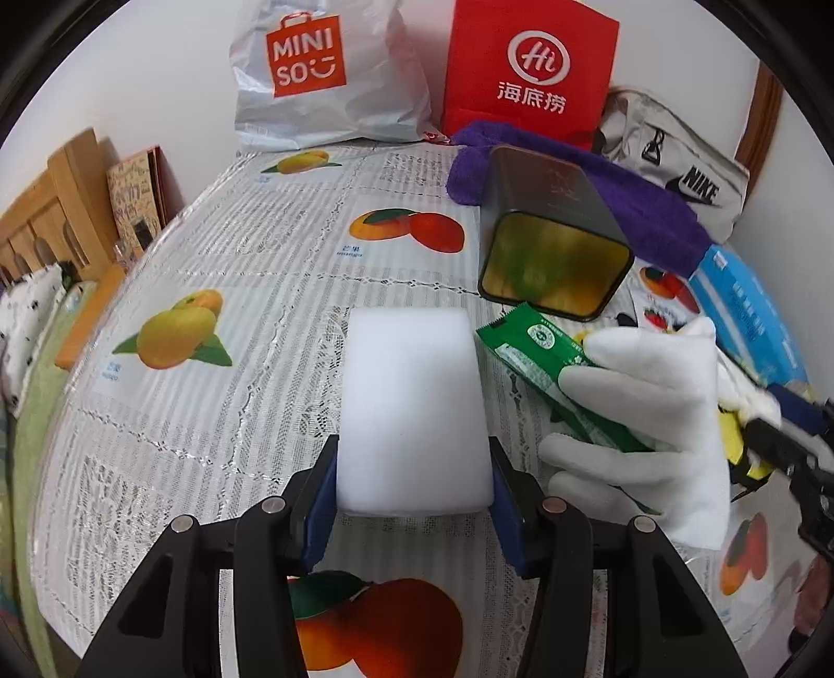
Jaw opening for the white sponge block at column 412, row 429?

I'd estimate 4.9 centimeters.

Quick check: how far is the purple towel at column 664, row 234 from the white glove at column 655, row 387?

Straight line: 22.2 centimeters.

Which one is closer up, the white glove at column 655, row 387 or the green packet at column 525, row 340?

The white glove is nearer the lens.

Would you say the purple towel at column 664, row 234 or the white sponge block at column 412, row 429 is farther from the camera?

The purple towel sits farther back.

